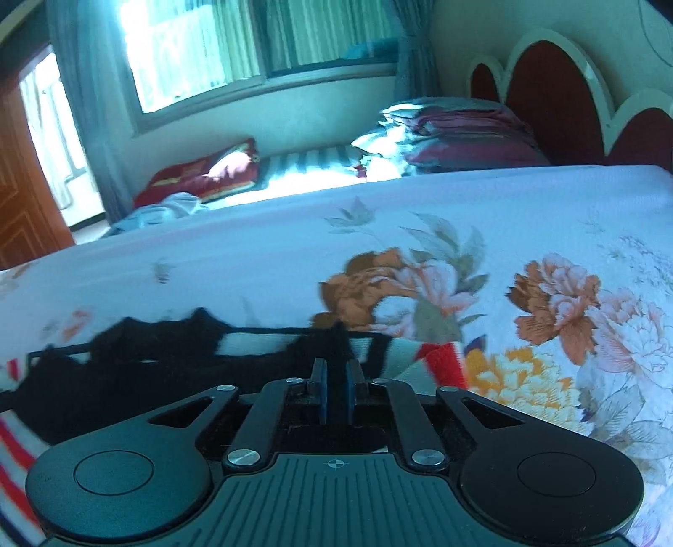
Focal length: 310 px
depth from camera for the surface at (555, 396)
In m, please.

0.154 metres

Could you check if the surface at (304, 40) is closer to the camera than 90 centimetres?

no

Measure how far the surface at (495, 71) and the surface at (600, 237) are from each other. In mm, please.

1372 millimetres

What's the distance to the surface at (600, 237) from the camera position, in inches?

9.8 inches

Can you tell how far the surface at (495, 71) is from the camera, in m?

1.074 metres

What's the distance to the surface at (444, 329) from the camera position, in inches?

8.4 inches

